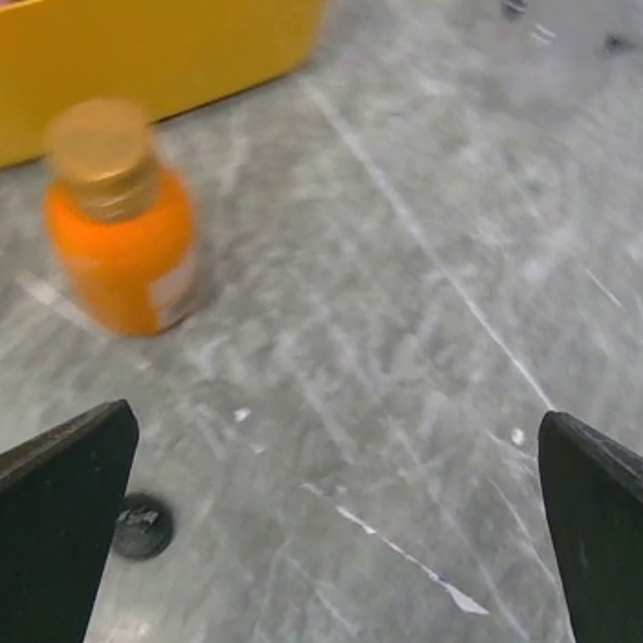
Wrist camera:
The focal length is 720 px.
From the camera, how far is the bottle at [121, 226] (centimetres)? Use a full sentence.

Looking through the camera, the bottle at [121, 226] is about 28.5 centimetres away.

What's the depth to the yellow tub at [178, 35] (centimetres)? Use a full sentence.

From the viewpoint of this photo, the yellow tub at [178, 35] is 34.7 centimetres away.

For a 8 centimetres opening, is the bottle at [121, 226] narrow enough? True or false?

true

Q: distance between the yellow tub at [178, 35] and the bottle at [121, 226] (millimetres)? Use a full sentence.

The straight-line distance between the yellow tub at [178, 35] and the bottle at [121, 226] is 120 millimetres.

